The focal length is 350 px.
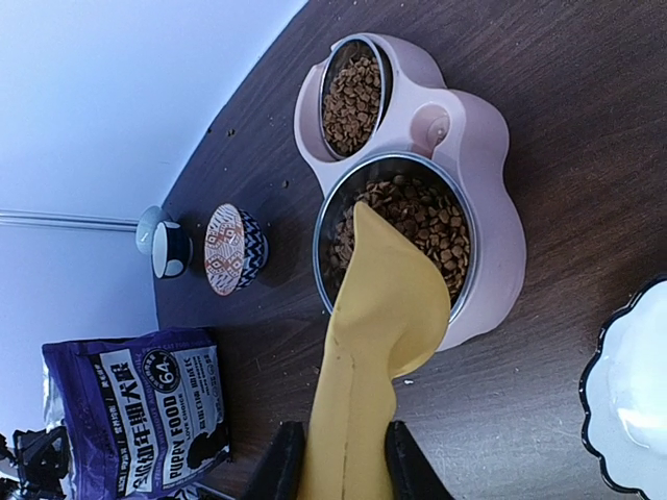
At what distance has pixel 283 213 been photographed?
0.439 m

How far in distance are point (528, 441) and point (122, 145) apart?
82.8cm

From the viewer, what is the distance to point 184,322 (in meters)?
0.684

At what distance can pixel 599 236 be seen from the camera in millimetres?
191

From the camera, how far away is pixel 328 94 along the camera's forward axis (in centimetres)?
33.8

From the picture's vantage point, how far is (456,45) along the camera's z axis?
27.1cm

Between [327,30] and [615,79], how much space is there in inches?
13.69

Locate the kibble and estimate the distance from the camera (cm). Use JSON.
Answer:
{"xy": [433, 223], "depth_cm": 24.5}

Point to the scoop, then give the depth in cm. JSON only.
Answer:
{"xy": [379, 314], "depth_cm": 11.9}

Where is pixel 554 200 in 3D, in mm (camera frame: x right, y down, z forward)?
(151, -33, 215)

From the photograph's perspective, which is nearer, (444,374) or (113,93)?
(444,374)

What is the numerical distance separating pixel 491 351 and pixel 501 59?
233mm

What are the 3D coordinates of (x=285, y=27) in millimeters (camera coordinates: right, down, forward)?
(-85, -346, 479)

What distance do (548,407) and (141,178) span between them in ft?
2.929

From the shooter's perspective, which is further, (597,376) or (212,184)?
(212,184)

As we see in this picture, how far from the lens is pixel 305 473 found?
0.070 metres

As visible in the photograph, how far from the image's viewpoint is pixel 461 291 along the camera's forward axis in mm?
223

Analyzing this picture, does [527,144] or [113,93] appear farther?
[113,93]

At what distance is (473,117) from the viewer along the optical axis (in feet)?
0.719
